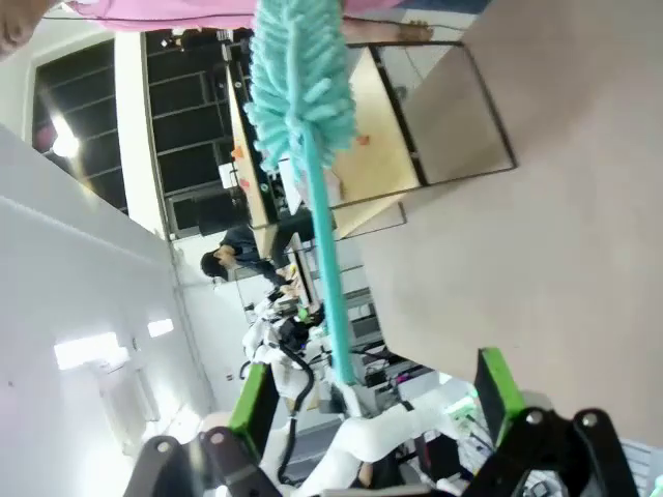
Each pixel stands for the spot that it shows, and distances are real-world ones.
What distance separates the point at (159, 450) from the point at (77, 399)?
roughly 284 cm
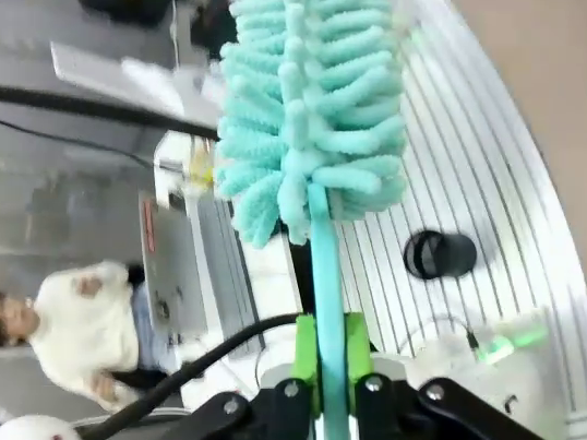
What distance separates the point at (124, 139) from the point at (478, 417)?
roughly 290 cm
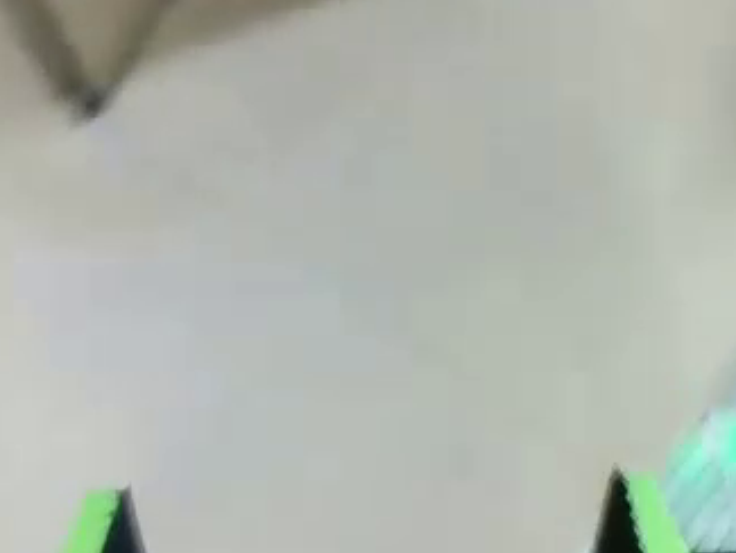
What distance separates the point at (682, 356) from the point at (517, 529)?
roughly 24 cm
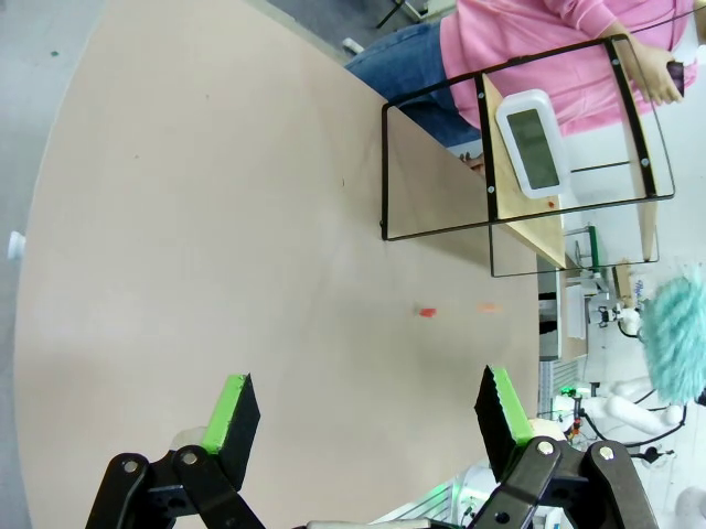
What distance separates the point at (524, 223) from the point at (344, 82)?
roughly 30 cm
